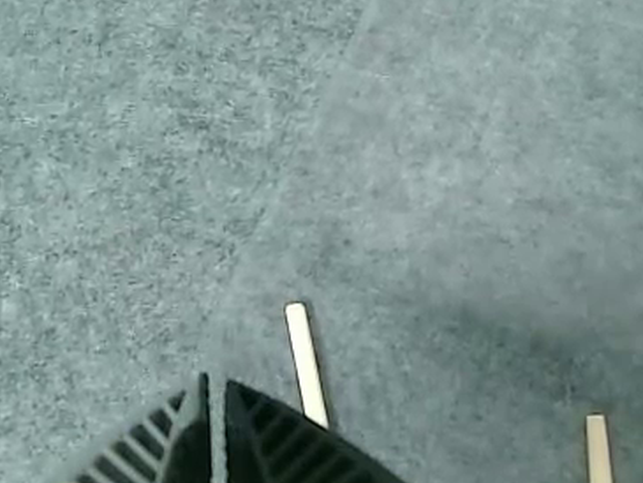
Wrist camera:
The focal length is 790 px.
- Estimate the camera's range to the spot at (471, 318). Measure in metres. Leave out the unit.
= 0.227
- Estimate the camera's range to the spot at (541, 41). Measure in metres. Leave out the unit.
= 0.243
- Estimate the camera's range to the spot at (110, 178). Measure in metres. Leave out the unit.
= 0.240
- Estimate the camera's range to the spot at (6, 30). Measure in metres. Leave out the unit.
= 0.252
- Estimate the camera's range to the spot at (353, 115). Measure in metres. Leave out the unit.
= 0.241
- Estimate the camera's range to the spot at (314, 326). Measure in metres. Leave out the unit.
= 0.228
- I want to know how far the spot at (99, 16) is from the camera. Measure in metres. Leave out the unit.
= 0.252
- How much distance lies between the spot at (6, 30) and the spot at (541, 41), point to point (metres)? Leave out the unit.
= 0.166
